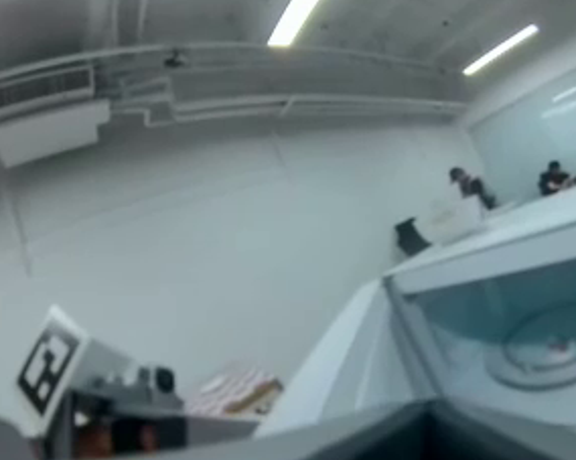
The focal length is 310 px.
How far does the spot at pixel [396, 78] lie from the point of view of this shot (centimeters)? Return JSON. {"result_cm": 456.0}
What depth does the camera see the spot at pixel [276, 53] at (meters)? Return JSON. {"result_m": 3.572}
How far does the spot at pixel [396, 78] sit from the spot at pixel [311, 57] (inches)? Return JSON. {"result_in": 63.2}
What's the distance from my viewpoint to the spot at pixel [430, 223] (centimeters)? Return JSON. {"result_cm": 36.5}
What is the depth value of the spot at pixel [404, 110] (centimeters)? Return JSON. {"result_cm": 450.2}
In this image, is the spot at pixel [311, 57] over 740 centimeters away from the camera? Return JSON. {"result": false}
